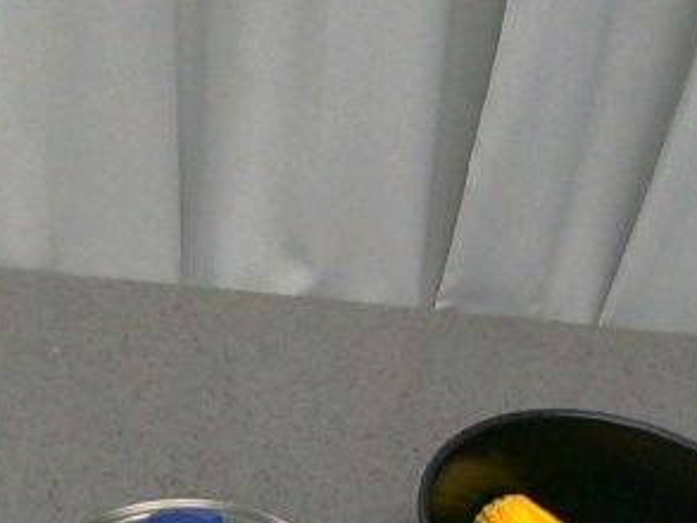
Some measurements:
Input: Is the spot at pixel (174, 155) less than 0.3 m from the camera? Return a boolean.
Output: false
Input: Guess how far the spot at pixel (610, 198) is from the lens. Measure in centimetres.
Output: about 71 cm
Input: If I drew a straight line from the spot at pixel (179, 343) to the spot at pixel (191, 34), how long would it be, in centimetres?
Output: about 21 cm
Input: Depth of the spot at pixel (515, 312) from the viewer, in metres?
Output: about 0.74 m
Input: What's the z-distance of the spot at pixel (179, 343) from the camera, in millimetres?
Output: about 658 mm
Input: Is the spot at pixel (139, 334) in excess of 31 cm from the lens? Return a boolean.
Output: true
